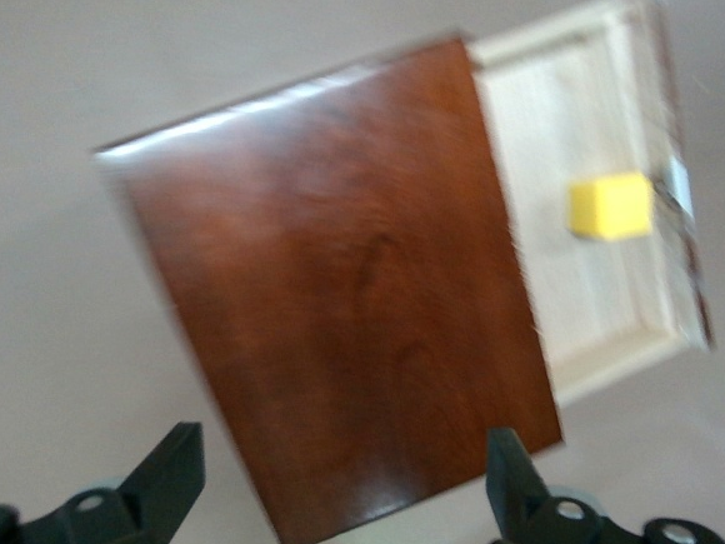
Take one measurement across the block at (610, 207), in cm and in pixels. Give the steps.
True size ≈ 6.1 cm
Edge pixels: (610, 174), (610, 240)
Size in pixels = 240 − 174 = 66 px
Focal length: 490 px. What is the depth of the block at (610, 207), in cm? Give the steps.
Distance from the camera = focal length × true size ÷ size in pixels = 490 × 6.1 ÷ 66 = 45.3 cm
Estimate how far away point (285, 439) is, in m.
0.38
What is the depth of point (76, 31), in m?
0.47
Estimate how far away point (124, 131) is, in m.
0.50
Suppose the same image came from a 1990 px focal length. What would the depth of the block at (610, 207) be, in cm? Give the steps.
Distance from the camera = focal length × true size ÷ size in pixels = 1990 × 6.1 ÷ 66 = 183.9 cm
